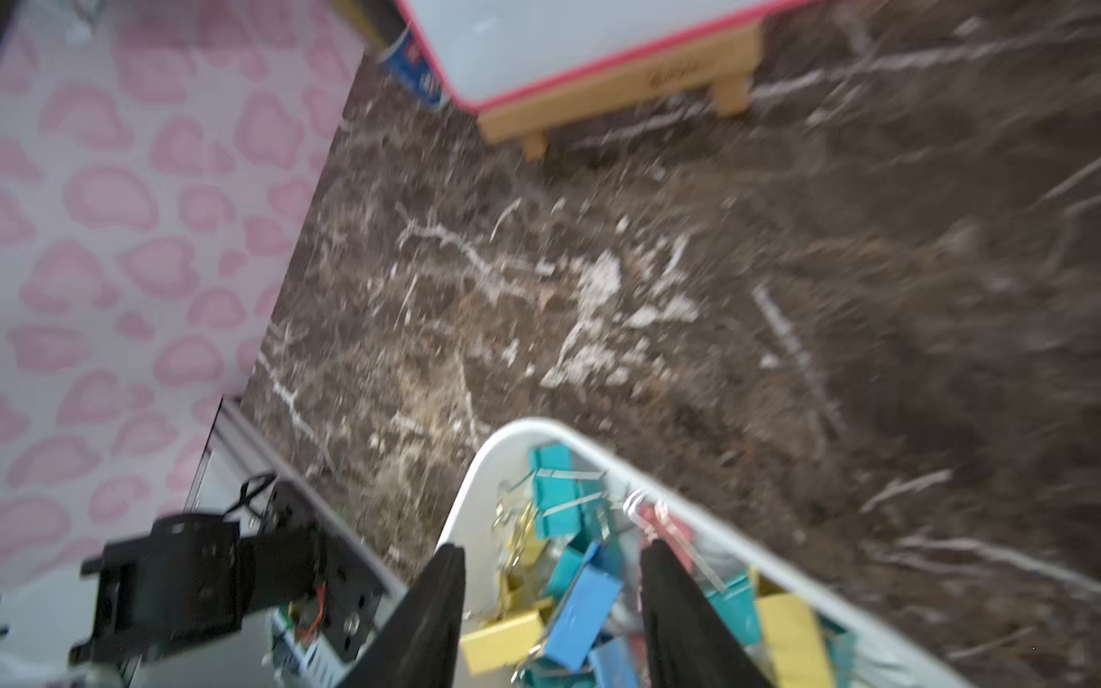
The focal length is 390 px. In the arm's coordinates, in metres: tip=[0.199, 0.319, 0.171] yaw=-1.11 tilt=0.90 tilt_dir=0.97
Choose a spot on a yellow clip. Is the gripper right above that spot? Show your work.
Yellow clip: pixel (499, 646)
Going straight down, the gripper lands at: (681, 513)
Gap right in the image ≈ -0.094 m
Gap up in the image ≈ -0.066 m
Image right, in the arm's axes = (cos(yaw), sin(yaw)) = (cos(-1.11), sin(-1.11)) = (0.445, -0.896)
Image up, in the arm's axes = (-sin(yaw), cos(yaw)) = (0.896, 0.445)
Move = gap right × image right + gap up × image up = -0.094 × (0.445, -0.896) + (-0.066) × (0.896, 0.445) = (-0.101, 0.055) m
Goal = tip + move = (0.199, 0.319) + (-0.101, 0.055) = (0.098, 0.374) m
Length of the move = √((-0.101)² + 0.055²) = 0.115 m
Lined up (within 0.02 m)? 0.115 ≥ 0.02, so no
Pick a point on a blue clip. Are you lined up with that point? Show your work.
Blue clip: pixel (578, 620)
Going straight down, the gripper lands at: (681, 513)
Gap right in the image ≈ -0.047 m
Gap up in the image ≈ -0.047 m
Image right, in the arm's axes = (cos(yaw), sin(yaw)) = (cos(-1.11), sin(-1.11)) = (0.445, -0.896)
Image up, in the arm's axes = (-sin(yaw), cos(yaw)) = (0.896, 0.445)
Move = gap right × image right + gap up × image up = -0.047 × (0.445, -0.896) + (-0.047) × (0.896, 0.445) = (-0.063, 0.021) m
Goal = tip + move = (0.199, 0.319) + (-0.063, 0.021) = (0.136, 0.340) m
Length of the move = √((-0.063)² + 0.021²) = 0.066 m
Lined up (within 0.02 m)? 0.066 ≥ 0.02, so no
